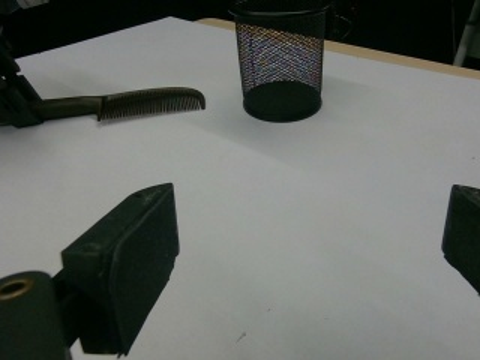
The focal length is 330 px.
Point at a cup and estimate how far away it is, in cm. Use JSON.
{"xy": [281, 26], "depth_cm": 26.0}
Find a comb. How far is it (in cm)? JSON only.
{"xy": [161, 101], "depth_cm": 34.4}
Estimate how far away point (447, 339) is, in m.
0.158
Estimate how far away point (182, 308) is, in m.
0.174
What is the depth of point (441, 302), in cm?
17.3
